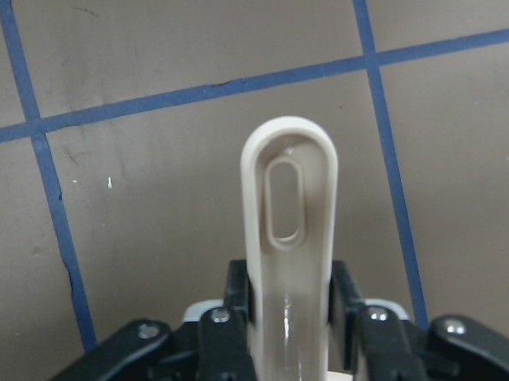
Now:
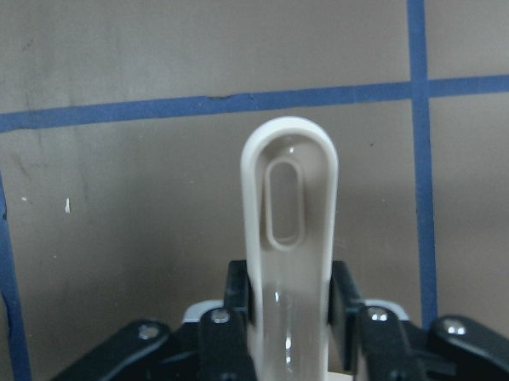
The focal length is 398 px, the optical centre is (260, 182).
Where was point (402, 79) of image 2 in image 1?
[356, 54]
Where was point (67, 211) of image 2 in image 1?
[110, 187]
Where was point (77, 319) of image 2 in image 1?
[126, 274]
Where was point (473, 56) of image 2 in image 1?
[408, 31]
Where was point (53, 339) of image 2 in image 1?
[108, 293]
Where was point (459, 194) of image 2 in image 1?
[413, 137]
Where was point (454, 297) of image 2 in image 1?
[422, 219]
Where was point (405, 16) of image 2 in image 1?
[352, 7]
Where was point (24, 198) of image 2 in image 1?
[74, 181]
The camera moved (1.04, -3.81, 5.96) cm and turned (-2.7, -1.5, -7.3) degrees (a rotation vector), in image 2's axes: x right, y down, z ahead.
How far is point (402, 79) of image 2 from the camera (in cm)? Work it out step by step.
In image 1: (356, 54)
Lens distortion: small
With the camera's turn undone = (356, 54) rotated by (2.7, 1.5, 7.3) degrees = (386, 46)
Shift in y = 46 - 79 = -33 px
Pixels from centre = 46 - 182 = -136 px
Depth = (focal length * move down - pixels from centre * move ahead) / shift = (398 * (-3.81) - (-136) * 5.96) / (-33) = (-1516.38 - (-810.56)) / (-33) = -705.82 / (-33) = 21.4 cm
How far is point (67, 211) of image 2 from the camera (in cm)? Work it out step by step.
In image 1: (110, 187)
Lens distortion: small
With the camera's turn undone = (110, 187) rotated by (2.7, 1.5, 7.3) degrees = (123, 150)
Shift in y = 150 - 211 = -61 px
Pixels from centre = 150 - 182 = -32 px
Depth = (focal length * move down - pixels from centre * move ahead) / shift = (398 * (-3.81) - (-32) * 5.96) / (-61) = (-1516.38 - (-190.72)) / (-61) = -1325.66 / (-61) = 21.7 cm
